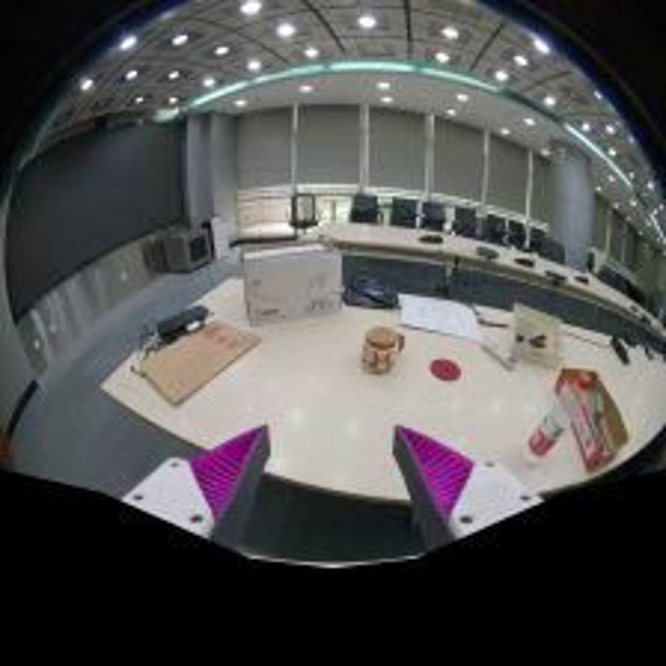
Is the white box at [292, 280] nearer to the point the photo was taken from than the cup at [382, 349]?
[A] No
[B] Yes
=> A
